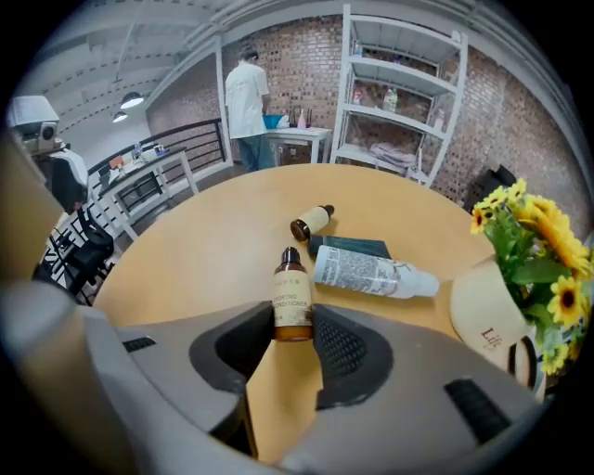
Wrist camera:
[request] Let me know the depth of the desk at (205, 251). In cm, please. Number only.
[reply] 18.0
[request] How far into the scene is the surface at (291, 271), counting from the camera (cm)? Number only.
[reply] 11.3
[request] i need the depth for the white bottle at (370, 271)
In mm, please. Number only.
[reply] 120
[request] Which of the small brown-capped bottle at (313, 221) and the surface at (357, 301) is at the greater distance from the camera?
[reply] small brown-capped bottle at (313, 221)
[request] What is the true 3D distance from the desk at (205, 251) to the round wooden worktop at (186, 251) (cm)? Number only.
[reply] 3.5
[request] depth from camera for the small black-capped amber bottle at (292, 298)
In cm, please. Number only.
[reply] 10.1
